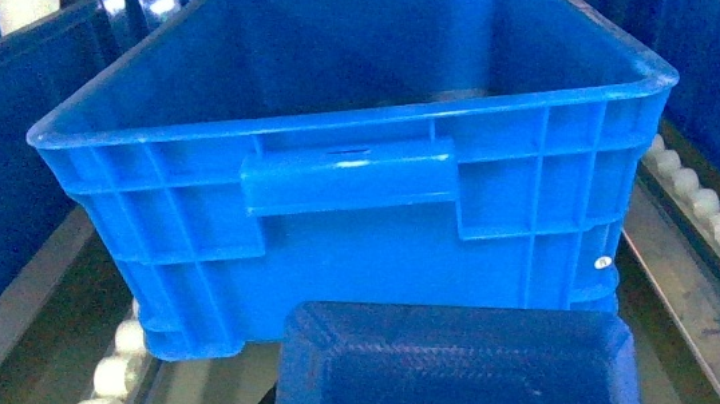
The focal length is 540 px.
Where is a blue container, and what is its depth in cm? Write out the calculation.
Pixel: (426, 133)
Edges: (63, 185), (660, 112)
Span in the image = √((660 − 63)² + (185 − 112)²) = 601 px
Real span ≈ 29.5 cm
Depth = focal length × real span ÷ span in the image = 540 × 29.5 ÷ 601 = 26.5 cm
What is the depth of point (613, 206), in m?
0.287
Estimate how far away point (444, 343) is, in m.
0.063
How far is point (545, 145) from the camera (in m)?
0.257
